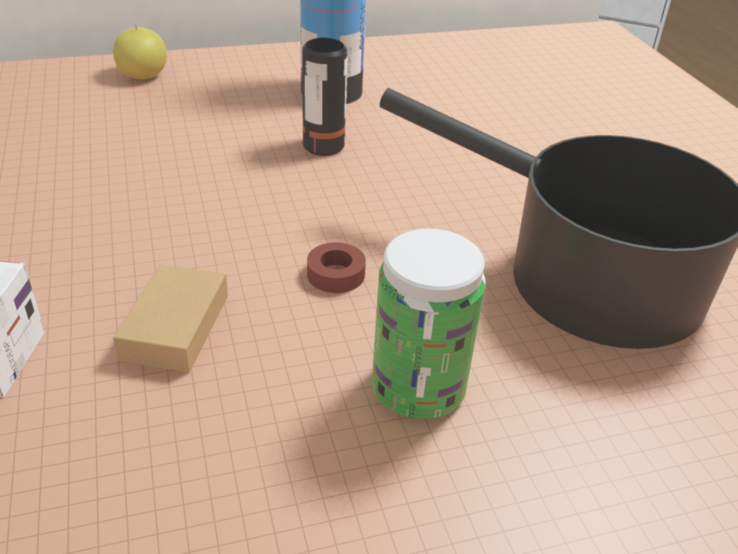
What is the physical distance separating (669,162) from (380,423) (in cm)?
41.2

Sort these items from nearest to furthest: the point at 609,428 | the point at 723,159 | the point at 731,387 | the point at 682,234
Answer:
the point at 609,428
the point at 731,387
the point at 682,234
the point at 723,159

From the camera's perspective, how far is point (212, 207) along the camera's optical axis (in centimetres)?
86.5

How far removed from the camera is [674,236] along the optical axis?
818mm

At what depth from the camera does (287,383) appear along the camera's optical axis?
0.661m

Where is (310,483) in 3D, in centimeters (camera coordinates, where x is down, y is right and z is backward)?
(15.5, -4.4, -58.2)

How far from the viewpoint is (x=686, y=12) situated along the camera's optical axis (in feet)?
11.395

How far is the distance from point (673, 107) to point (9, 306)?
924 mm

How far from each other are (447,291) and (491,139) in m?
0.263

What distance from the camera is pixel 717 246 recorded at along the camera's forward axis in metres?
0.650

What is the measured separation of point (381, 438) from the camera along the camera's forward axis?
619 mm

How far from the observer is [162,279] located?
0.717m

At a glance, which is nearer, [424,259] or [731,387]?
[424,259]

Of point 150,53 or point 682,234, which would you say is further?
point 150,53

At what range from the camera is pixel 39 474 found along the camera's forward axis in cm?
57.7

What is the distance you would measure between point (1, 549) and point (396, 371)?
305mm

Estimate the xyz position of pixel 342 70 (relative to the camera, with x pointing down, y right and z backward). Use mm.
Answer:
(-241, -31, -903)

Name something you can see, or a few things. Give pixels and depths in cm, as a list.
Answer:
- jar [427,322]: 56.4 cm
- box [171,318]: 67.6 cm
